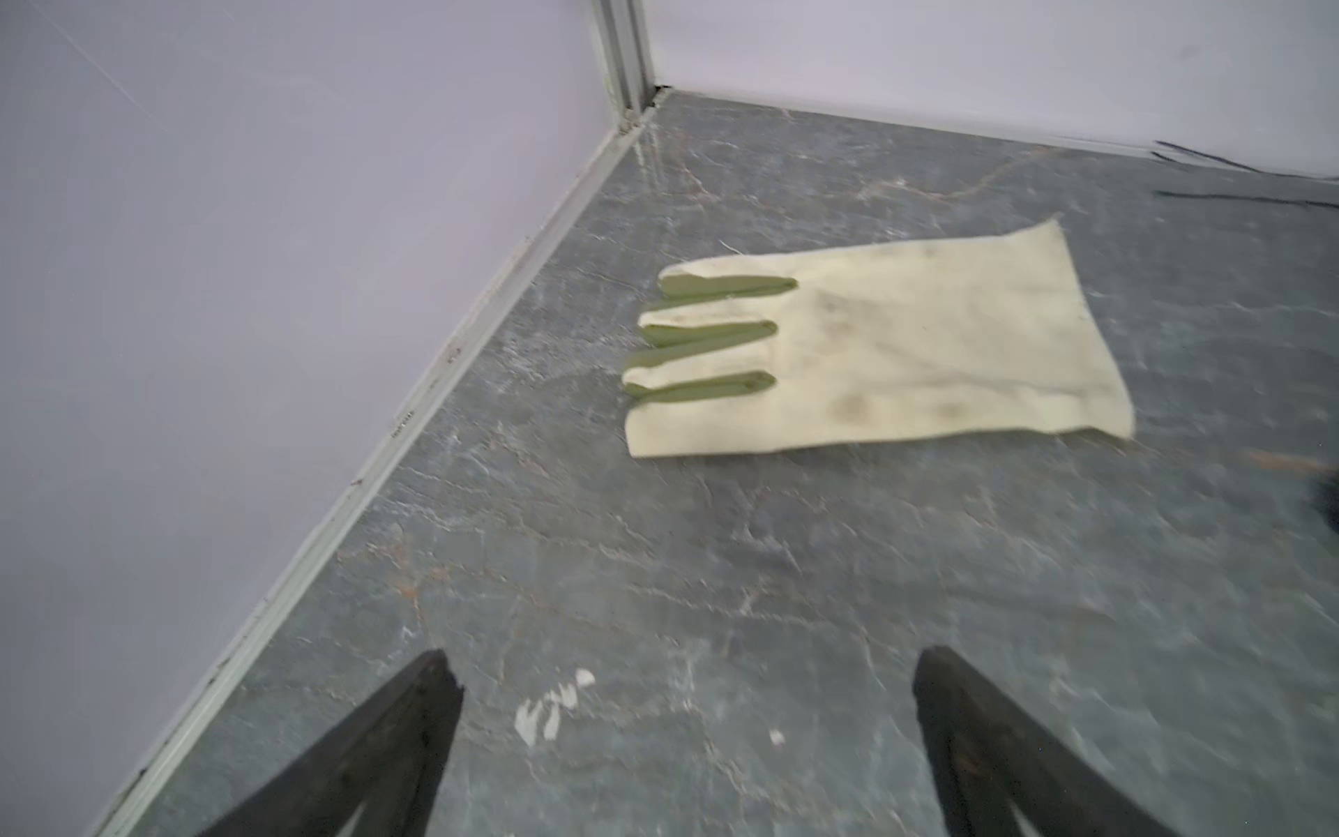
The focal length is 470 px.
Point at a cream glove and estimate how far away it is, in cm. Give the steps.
Pixel: (905, 347)
Endpoints: (640, 347), (1099, 328)
Span in pixels = sqrt((1099 - 640)**2 + (347 - 328)**2) = 459 px
Real span ~ 24.8 cm
Depth = focal length * real span / span in pixels = 470 * 24.8 / 459 = 25.4 cm
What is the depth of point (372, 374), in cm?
31.6
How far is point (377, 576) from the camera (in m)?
0.248
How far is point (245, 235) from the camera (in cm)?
24.2
